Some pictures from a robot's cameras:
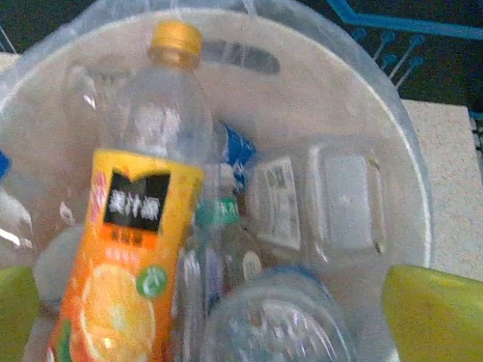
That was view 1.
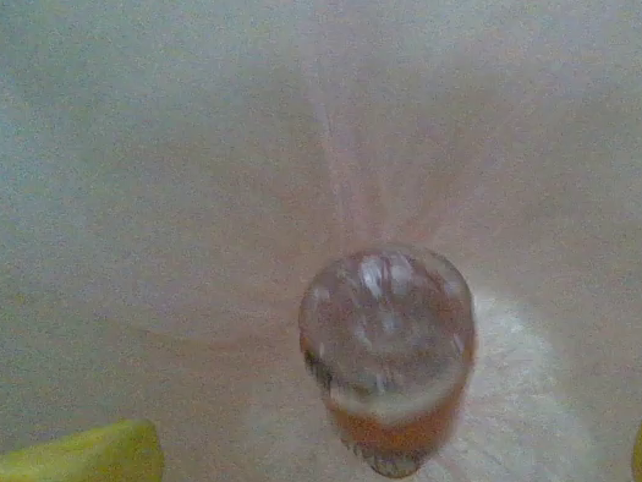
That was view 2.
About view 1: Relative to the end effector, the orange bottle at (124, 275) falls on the left.
